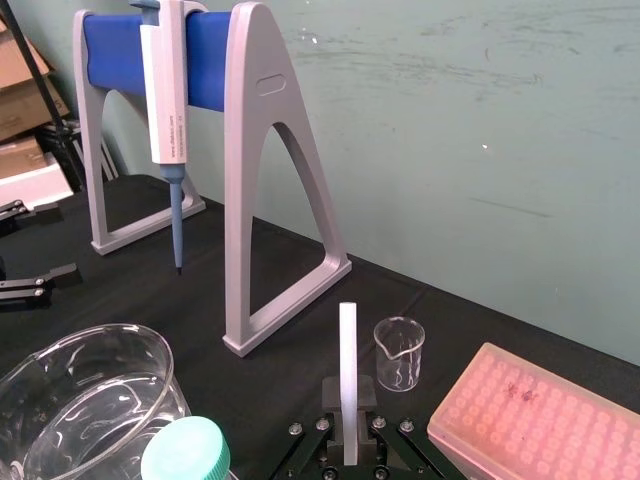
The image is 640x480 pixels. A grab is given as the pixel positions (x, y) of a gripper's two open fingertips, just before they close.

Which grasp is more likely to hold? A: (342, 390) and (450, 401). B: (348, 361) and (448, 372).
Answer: B

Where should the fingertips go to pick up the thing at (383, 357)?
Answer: [[361, 356], [435, 364]]

